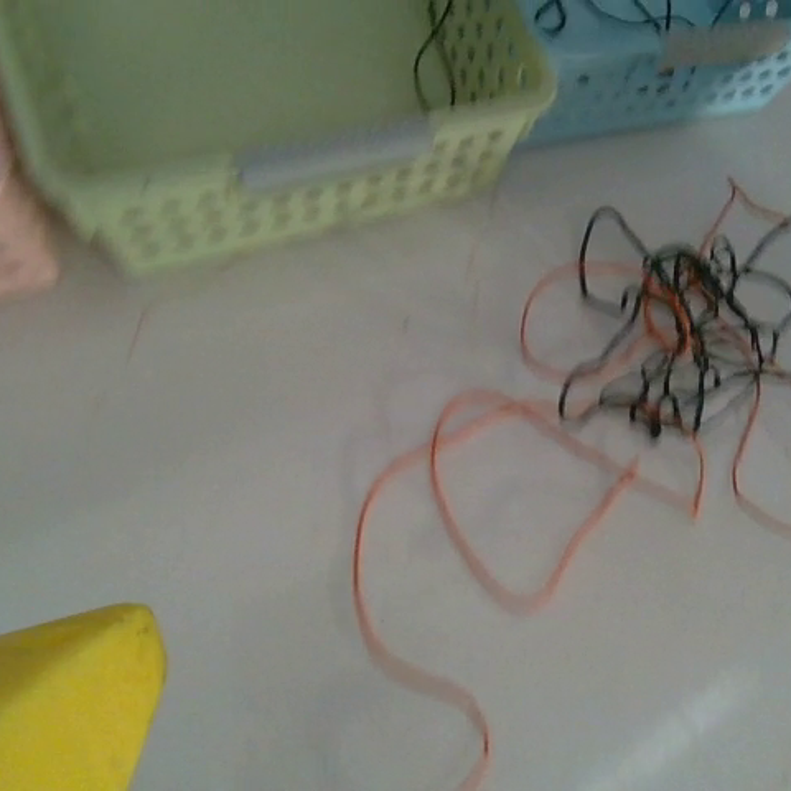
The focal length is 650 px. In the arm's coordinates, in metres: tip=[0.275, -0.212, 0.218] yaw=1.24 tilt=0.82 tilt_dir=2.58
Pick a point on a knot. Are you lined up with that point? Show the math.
Knot: pixel (684, 338)
Going straight down, the gripper lands at: (371, 631)
Offset right in the picture ≈ 0.151 m
Offset up in the picture ≈ 0.139 m
Picture right, in the arm's axes = (cos(yaw), sin(yaw)) = (cos(1.24), sin(1.24)) = (0.325, 0.946)
Picture up, in the arm's axes = (-sin(yaw), cos(yaw)) = (-0.946, 0.325)
Move = offset right × picture right + offset up × picture up = 0.151 × (0.325, 0.946) + 0.139 × (-0.946, 0.325) = (-0.082, 0.188) m
Target = tip + move = (0.275, -0.212) + (-0.082, 0.188) = (0.193, -0.024) m
Distance to move = √((-0.082)² + 0.188²) = 0.205 m
Lined up (within 0.02 m)? 0.205 ≥ 0.02, so no
